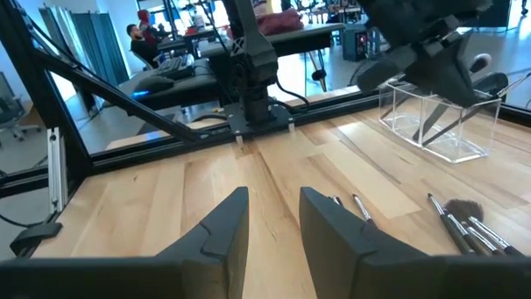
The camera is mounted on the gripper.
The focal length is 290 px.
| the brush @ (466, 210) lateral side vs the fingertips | right |
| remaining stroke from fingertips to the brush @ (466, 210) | 0.16 metres |
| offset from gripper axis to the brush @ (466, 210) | right: 0.22 metres, then down: 0.10 metres |
